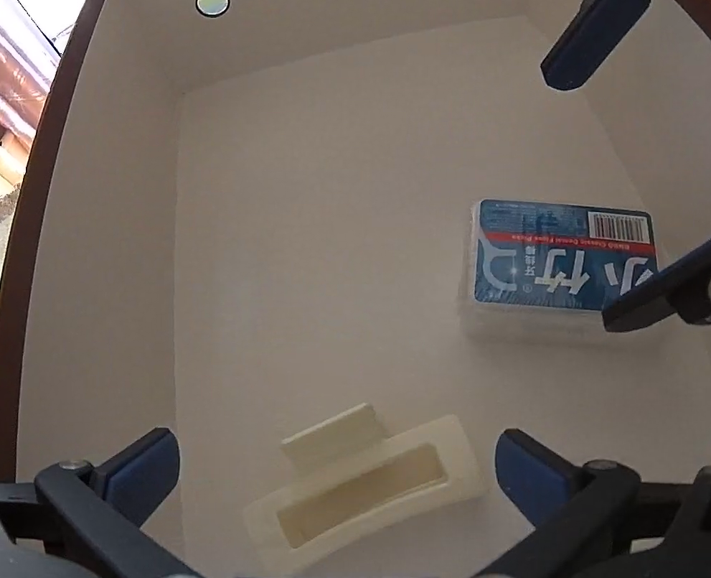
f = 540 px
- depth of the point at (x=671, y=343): 203 millimeters
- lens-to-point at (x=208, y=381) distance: 238 millimeters
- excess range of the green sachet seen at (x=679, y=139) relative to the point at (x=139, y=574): can't see any green sachet
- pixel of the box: (x=62, y=148)
